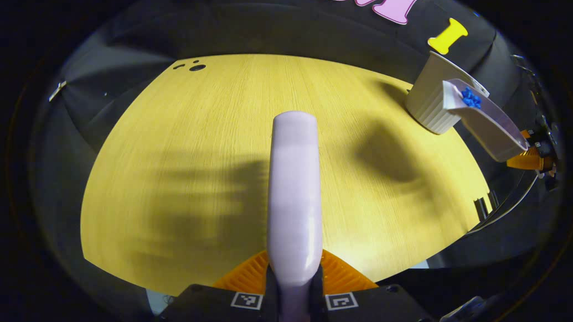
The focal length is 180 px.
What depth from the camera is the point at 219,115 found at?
0.912 feet

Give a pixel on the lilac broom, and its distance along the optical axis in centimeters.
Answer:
(294, 188), 11.2 centimeters

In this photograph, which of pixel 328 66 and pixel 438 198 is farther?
pixel 328 66

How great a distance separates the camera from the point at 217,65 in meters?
0.410

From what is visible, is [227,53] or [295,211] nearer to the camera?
[295,211]

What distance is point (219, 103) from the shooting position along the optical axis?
0.299m

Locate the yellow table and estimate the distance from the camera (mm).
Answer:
(204, 150), 232 mm

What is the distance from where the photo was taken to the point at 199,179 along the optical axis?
0.204 metres

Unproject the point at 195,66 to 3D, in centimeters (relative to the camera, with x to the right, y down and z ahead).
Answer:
(-26.5, -31.6, 39.9)

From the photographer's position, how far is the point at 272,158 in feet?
0.408

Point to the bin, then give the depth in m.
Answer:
(430, 103), 0.311 m

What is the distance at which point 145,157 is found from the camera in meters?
0.208

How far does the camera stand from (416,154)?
29.9 cm

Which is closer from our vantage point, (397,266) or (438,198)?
(397,266)

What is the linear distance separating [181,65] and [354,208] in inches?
24.53

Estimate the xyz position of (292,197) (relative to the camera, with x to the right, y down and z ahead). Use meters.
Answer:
(0.003, 0.026, 0.110)

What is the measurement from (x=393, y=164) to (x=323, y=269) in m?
0.252

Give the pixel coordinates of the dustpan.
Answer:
(485, 125)

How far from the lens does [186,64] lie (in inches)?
16.18

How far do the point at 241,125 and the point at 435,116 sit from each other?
46.1cm

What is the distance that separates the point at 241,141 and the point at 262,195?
0.098 meters
